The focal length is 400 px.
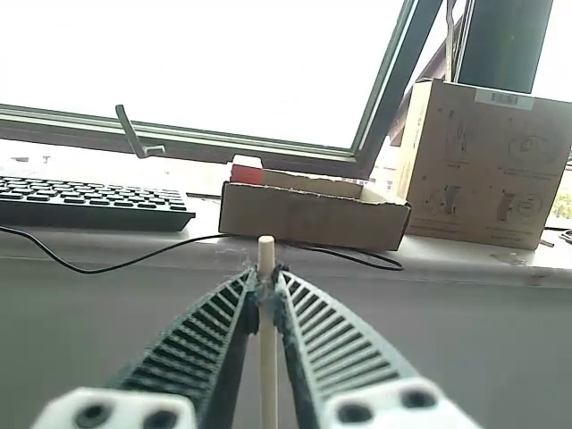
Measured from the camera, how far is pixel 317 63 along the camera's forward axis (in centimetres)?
67.5

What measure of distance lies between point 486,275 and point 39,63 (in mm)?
680

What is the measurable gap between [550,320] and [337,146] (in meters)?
0.434

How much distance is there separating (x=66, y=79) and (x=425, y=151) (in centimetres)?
54.4

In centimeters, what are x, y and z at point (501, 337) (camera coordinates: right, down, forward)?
(26.4, 15.0, 49.5)

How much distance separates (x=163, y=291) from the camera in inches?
16.01

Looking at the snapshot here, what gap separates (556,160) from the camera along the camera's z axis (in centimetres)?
46.3

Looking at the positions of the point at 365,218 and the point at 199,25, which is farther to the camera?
the point at 199,25

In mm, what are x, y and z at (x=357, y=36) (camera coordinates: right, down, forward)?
(116, -291, 662)

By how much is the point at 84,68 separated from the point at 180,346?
65.3 centimetres

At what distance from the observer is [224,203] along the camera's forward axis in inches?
14.14

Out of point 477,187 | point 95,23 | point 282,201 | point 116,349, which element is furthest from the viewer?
point 95,23

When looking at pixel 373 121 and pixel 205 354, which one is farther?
pixel 373 121

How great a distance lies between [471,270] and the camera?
1.394 feet

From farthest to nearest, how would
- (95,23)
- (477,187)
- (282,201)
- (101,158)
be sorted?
(101,158) > (95,23) > (477,187) > (282,201)

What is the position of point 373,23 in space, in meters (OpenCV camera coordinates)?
(0.141, -0.309, 0.656)

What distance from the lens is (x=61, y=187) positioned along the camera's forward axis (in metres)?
0.380

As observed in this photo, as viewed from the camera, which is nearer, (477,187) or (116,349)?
(116,349)

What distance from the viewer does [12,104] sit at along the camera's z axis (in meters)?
0.628

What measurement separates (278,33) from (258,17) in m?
0.038

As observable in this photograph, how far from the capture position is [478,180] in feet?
1.533

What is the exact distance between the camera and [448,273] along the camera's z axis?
42.1cm

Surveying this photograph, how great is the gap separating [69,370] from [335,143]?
0.553 m
